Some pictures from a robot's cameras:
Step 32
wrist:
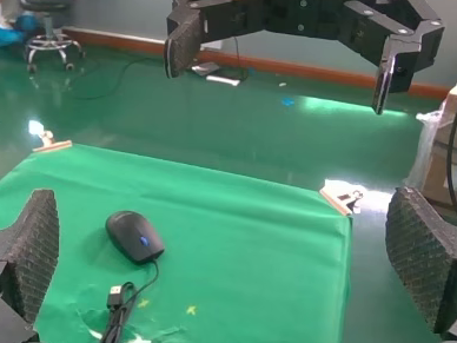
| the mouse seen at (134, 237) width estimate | 5.8 cm |
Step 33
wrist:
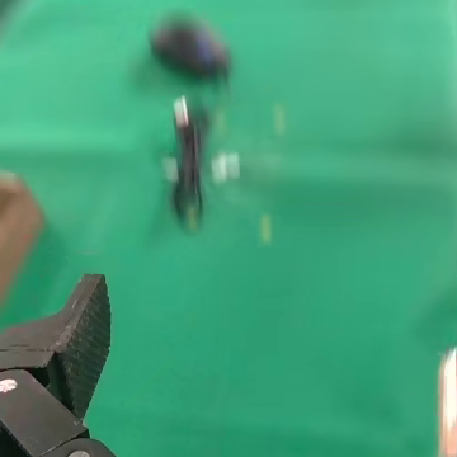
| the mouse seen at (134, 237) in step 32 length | 8.7 cm |
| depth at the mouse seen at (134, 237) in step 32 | 73.2 cm |
